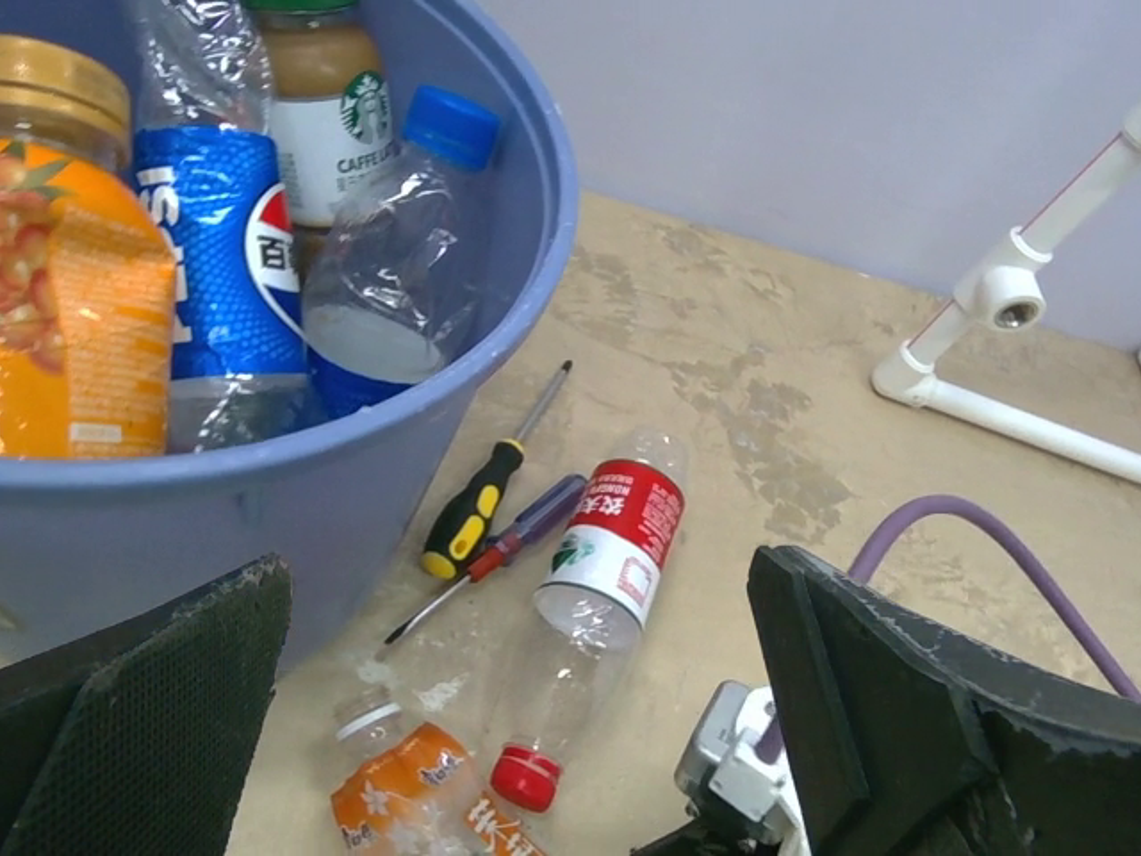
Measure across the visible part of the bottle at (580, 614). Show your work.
Physical span ≈ 6.0 cm
Endpoints: (535, 593), (636, 641)
Span in pixels = sqrt((636 - 535)^2 + (641 - 593)^2) = 112 px
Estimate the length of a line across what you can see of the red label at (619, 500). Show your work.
Physical span ≈ 5.7 cm
Endpoints: (588, 485), (677, 528)
Span in pixels = sqrt((677 - 588)^2 + (528 - 485)^2) = 99 px
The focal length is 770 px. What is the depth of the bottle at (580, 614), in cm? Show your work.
Distance from the camera = focal length * physical span / span in pixels = 770 * 6.0 / 112 = 41.2 cm
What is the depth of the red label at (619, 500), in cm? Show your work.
Distance from the camera = focal length * physical span / span in pixels = 770 * 5.7 / 99 = 44.3 cm
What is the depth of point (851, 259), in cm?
75.5
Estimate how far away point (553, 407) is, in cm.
54.3
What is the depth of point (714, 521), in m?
0.535
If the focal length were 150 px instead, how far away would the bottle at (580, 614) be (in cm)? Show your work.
Distance from the camera = focal length * physical span / span in pixels = 150 * 6.0 / 112 = 8.0 cm
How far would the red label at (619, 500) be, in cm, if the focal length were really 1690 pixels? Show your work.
Distance from the camera = focal length * physical span / span in pixels = 1690 * 5.7 / 99 = 97.3 cm
